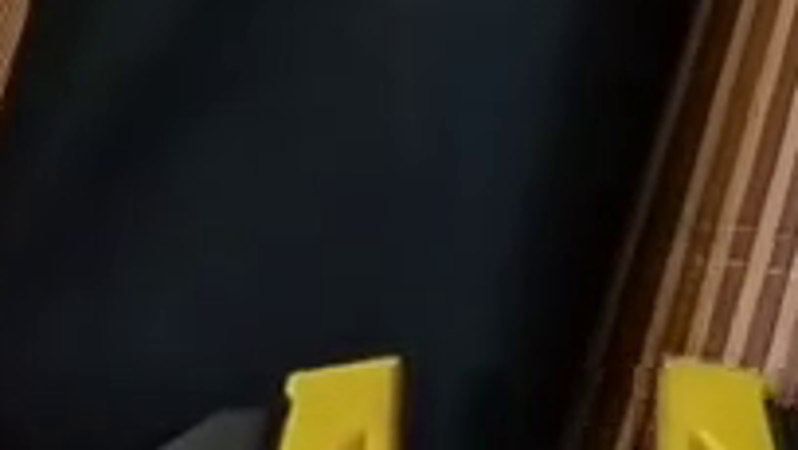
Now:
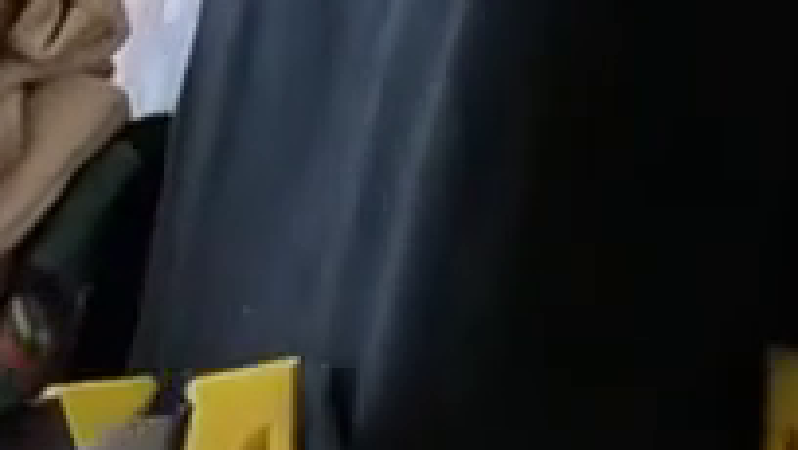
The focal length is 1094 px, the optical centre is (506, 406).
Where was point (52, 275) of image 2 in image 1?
out of view
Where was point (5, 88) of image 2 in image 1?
out of view
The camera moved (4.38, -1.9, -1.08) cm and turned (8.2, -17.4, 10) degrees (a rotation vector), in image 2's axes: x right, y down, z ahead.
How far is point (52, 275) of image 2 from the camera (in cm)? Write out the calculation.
Match in image 1: out of view, so can't triangulate
Estimated depth ≈ 57.5 cm
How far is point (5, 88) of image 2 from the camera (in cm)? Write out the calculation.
Match in image 1: out of view, so can't triangulate
Estimated depth ≈ 54.5 cm
